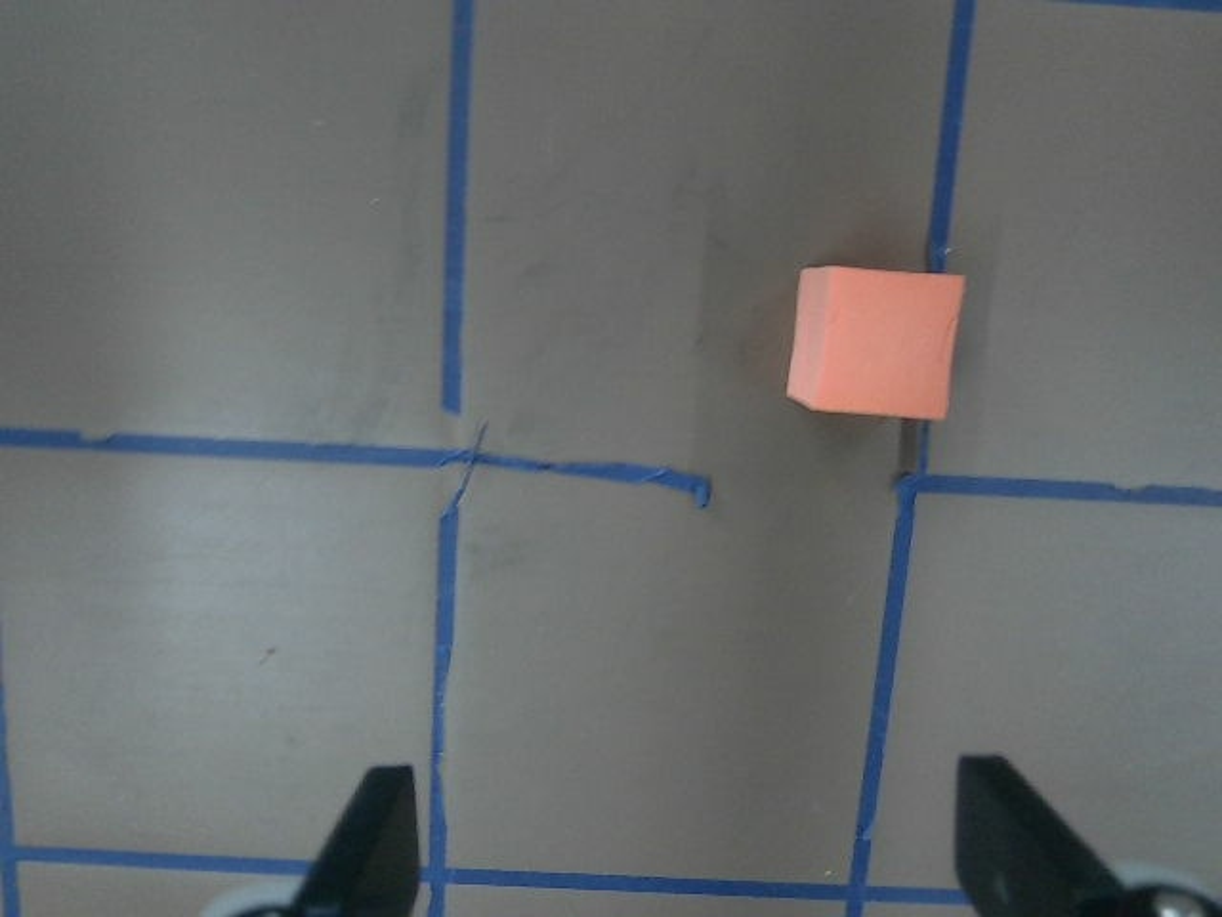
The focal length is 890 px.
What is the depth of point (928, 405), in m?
0.390
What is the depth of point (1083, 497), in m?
0.460
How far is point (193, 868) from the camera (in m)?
0.498
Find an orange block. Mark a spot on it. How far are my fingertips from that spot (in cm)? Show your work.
Where the fingertips would meet: at (681, 780), depth ≈ 16.0 cm
Orange block: at (875, 329), depth ≈ 38.4 cm
Ahead = object depth − fingertip depth = 38.4 − 16.0 = 22.4 cm
Right of the fingertips ≈ 10.1 cm
Down from the fingertips ≈ -11.5 cm
Distance = √(ahead² + right² + down²) = √(22.4² + 10.1² + (-11.5)²) = 27.1 cm
